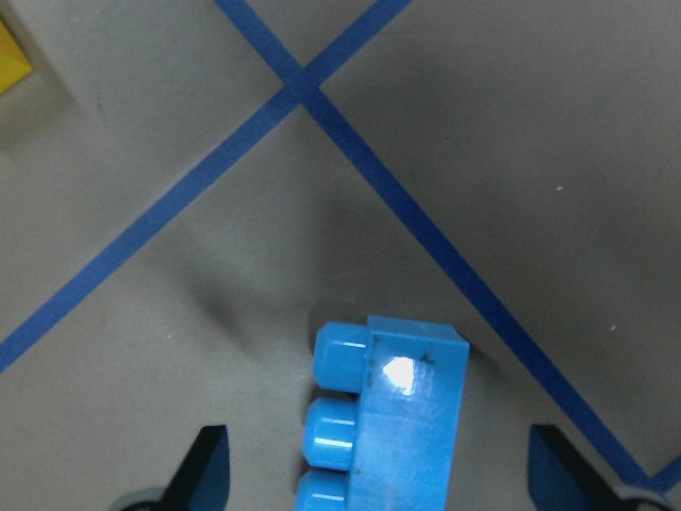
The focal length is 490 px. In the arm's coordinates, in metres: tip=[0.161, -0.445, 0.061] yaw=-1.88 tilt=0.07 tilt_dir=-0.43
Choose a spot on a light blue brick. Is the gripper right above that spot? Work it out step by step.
Light blue brick: pixel (387, 426)
Where the gripper would land: (376, 407)
Gap right in the picture ≈ 0.004 m
Gap up in the picture ≈ -0.007 m
Picture right, in the arm's axes = (cos(yaw), sin(yaw)) = (cos(-1.88), sin(-1.88)) = (-0.304, -0.953)
Picture up, in the arm's axes = (-sin(yaw), cos(yaw)) = (0.953, -0.304)
Move = gap right × picture right + gap up × picture up = 0.004 × (-0.304, -0.953) + (-0.007) × (0.953, -0.304) = (-0.008, -0.002) m
Target = tip + move = (0.161, -0.445) + (-0.008, -0.002) = (0.153, -0.447) m
Distance to move = √((-0.008)² + (-0.002)²) = 0.008 m
Lined up (within 0.02 m)? 0.008 < 0.02, so yes
